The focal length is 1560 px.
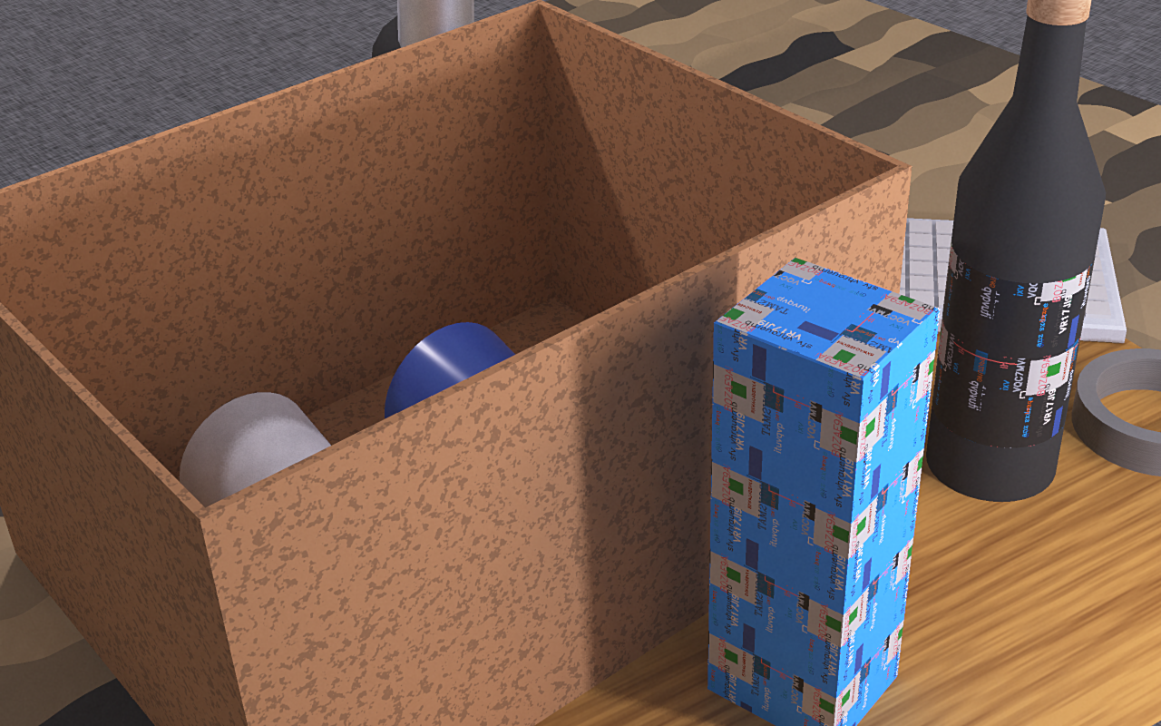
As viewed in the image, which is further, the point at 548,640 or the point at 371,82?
the point at 371,82

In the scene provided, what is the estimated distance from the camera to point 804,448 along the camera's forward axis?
668mm

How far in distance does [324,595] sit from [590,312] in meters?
0.458

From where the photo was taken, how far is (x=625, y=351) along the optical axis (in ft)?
2.299

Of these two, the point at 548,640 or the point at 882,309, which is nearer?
the point at 882,309

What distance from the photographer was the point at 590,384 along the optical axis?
0.695m

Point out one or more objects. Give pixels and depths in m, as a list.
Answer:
- box (814, 492): 0.677 m

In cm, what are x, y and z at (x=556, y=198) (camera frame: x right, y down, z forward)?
(-1.6, -11.0, 104.3)

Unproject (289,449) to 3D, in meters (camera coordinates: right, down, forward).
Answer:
(-0.156, 0.047, 0.841)

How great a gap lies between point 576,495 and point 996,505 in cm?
30.3

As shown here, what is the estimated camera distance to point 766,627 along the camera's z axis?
74.3 centimetres

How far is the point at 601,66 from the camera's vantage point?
3.101 feet

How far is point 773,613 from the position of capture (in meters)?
0.734

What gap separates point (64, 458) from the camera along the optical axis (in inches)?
28.04

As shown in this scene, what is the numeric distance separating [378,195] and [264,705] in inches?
15.41

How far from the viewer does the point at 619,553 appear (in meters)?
0.765

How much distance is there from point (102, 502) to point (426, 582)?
0.487 ft

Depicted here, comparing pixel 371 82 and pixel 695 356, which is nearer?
pixel 695 356
